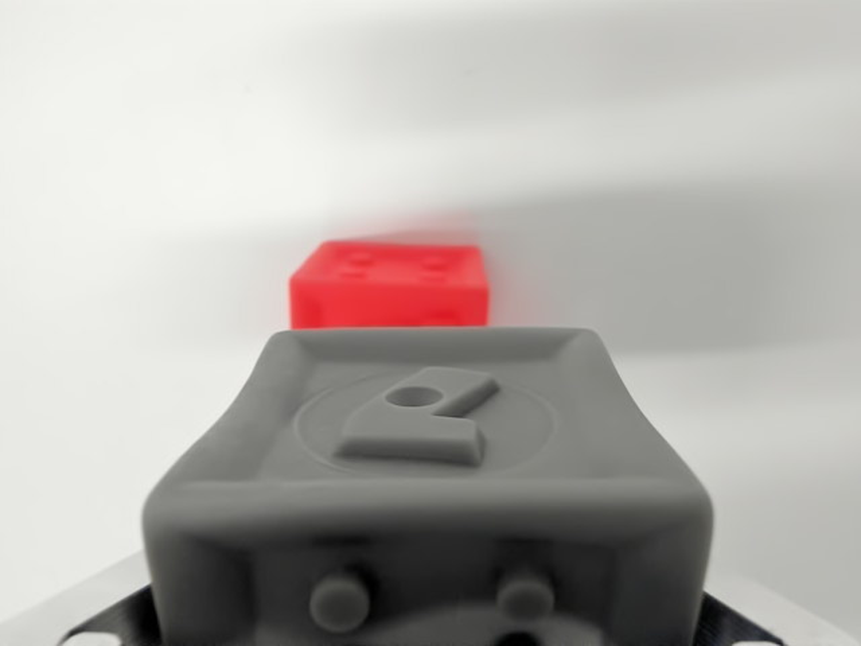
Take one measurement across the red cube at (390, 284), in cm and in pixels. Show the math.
Physical size ~ 5.3 cm
Opposite edges: (289, 284), (487, 284)
Size in pixels = 487 - 289 = 198 px
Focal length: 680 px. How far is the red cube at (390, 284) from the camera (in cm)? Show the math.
Depth = focal length * physical size / size in pixels = 680 * 5.3 / 198 = 18.2 cm
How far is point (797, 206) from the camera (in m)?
0.228
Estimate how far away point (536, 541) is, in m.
0.071
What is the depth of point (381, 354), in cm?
10.6
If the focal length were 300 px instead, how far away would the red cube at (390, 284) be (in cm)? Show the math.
Depth = focal length * physical size / size in pixels = 300 * 5.3 / 198 = 8.0 cm
